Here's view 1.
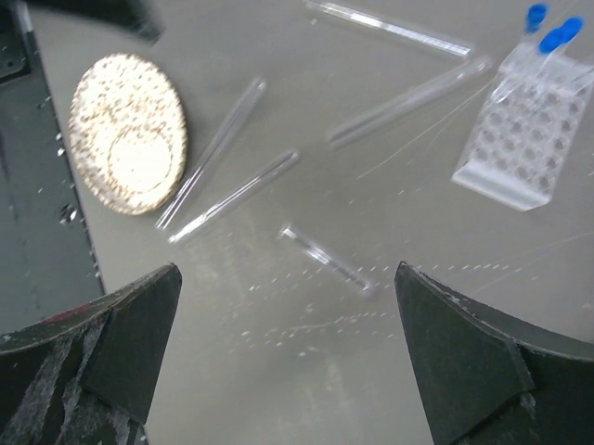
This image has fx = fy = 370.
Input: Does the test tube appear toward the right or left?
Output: right
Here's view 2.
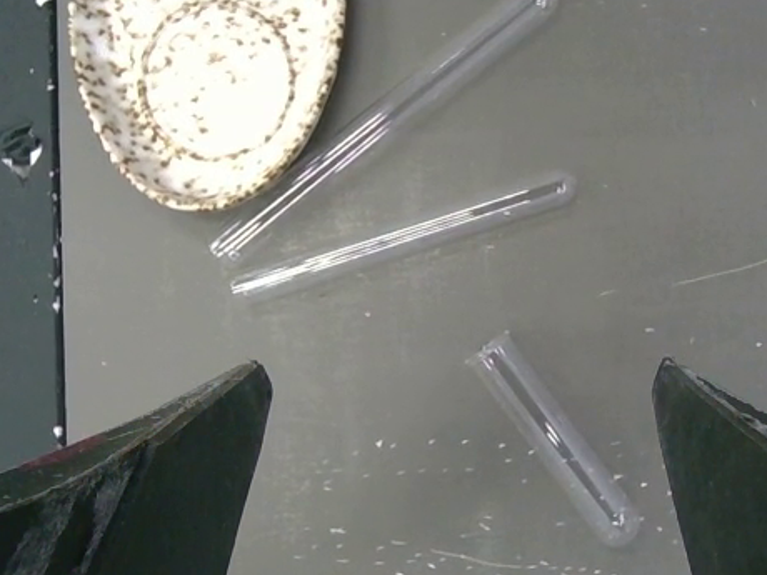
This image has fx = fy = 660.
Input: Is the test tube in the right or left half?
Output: right
